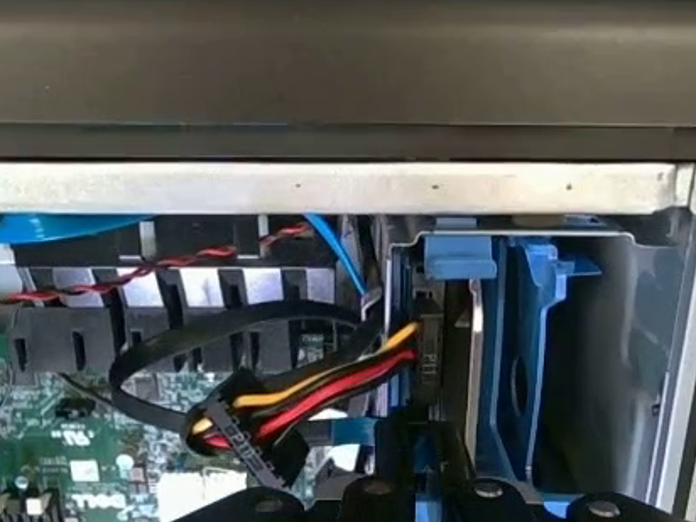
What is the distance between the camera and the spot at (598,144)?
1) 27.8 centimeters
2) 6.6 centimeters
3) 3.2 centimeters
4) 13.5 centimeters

4

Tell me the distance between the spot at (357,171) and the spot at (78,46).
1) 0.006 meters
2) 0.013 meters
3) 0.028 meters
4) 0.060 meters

4

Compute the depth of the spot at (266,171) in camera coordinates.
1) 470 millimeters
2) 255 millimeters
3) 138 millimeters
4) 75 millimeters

3

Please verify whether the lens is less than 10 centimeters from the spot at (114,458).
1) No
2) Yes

1

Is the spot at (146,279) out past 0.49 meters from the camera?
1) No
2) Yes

1

